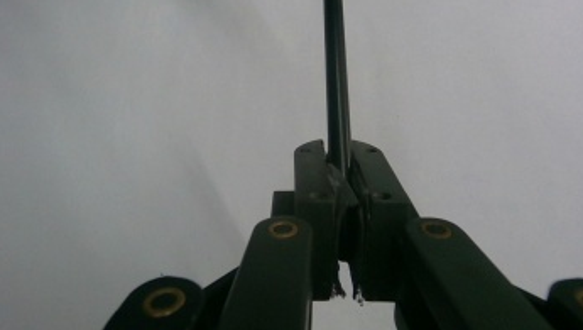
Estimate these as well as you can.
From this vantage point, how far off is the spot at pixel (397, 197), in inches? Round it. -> 3 in
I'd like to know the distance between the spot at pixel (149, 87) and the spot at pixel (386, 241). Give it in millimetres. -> 156 mm
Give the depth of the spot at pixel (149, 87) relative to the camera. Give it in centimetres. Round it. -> 19 cm
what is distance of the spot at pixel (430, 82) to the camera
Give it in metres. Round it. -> 0.23 m
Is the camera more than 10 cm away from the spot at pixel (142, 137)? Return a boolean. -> true
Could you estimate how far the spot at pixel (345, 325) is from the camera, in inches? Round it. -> 7 in
